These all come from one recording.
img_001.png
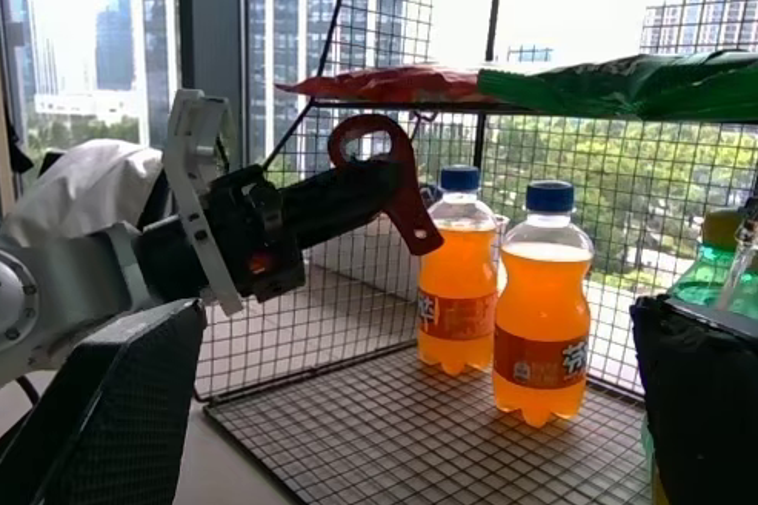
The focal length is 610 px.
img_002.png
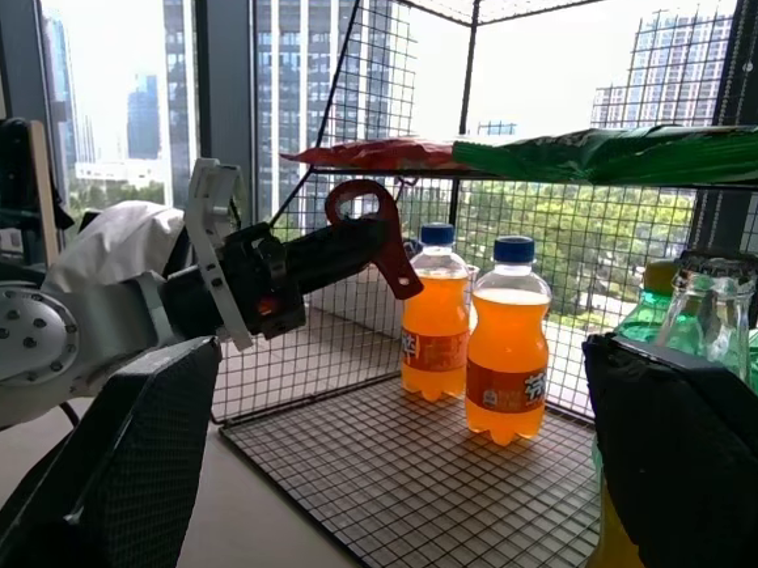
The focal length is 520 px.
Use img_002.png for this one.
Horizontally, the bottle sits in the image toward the right.
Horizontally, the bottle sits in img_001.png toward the right.
